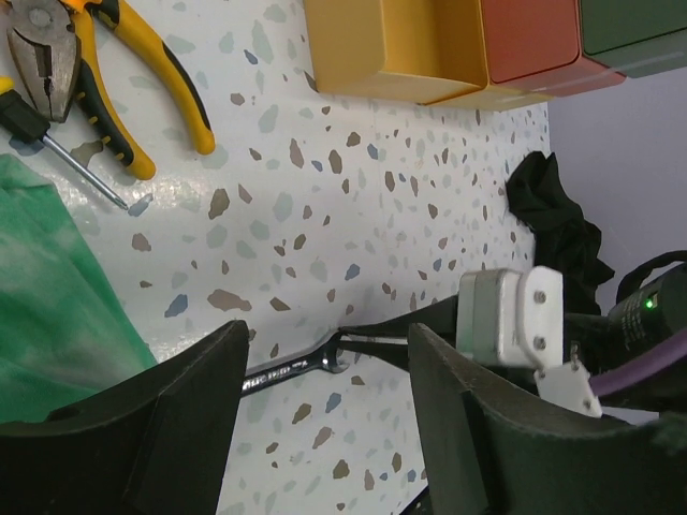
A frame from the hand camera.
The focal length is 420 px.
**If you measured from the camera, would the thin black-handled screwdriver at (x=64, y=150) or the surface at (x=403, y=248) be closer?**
The thin black-handled screwdriver at (x=64, y=150)

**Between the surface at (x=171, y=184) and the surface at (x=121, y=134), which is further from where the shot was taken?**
The surface at (x=171, y=184)

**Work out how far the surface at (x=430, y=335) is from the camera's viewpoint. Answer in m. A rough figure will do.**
0.13m

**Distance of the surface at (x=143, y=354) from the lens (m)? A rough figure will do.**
0.21m

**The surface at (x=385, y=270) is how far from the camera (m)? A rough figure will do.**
0.38m

